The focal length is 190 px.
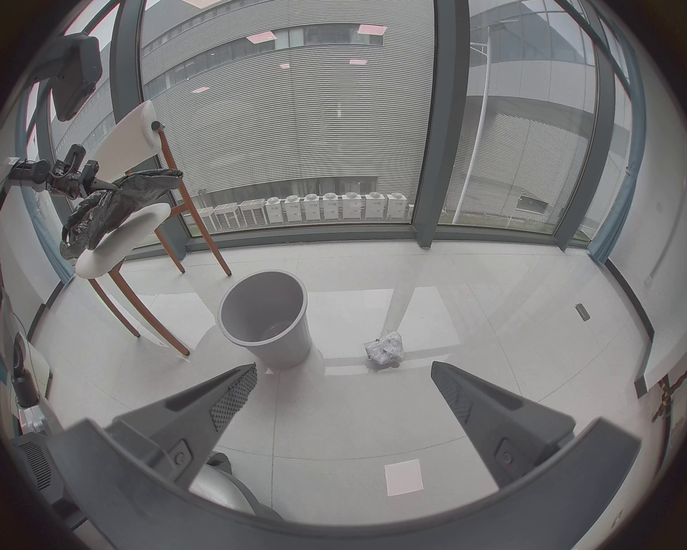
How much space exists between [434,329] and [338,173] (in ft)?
2.667

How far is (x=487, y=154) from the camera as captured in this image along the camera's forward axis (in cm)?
74.0

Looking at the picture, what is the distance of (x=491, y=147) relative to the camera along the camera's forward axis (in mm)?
713

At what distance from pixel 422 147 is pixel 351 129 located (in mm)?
356

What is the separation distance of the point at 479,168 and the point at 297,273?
1.136m

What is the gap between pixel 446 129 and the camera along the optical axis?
57.5 centimetres

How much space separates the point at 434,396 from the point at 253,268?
0.907 meters

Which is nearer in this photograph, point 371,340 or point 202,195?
point 371,340

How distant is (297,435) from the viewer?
0.399 metres

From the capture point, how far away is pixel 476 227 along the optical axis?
1.042m

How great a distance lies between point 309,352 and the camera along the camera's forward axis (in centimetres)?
58.3

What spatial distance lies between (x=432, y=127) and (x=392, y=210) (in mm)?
470

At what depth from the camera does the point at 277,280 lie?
1.659 feet

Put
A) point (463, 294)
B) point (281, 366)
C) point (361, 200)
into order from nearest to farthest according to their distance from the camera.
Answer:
point (281, 366)
point (463, 294)
point (361, 200)

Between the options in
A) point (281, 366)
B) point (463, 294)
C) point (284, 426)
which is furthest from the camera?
point (463, 294)

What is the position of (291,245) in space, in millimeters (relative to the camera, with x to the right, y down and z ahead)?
(-271, -165, 977)

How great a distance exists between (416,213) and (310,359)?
2.951 feet

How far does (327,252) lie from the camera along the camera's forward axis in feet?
3.060

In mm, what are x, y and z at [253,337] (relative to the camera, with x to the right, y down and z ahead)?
(-289, 199, 557)

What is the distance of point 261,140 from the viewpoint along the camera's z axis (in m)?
0.705

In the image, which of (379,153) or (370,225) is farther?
(370,225)

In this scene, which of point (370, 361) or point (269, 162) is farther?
point (269, 162)

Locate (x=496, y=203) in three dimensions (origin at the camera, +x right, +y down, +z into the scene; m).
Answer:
(0.999, -0.467, 0.932)
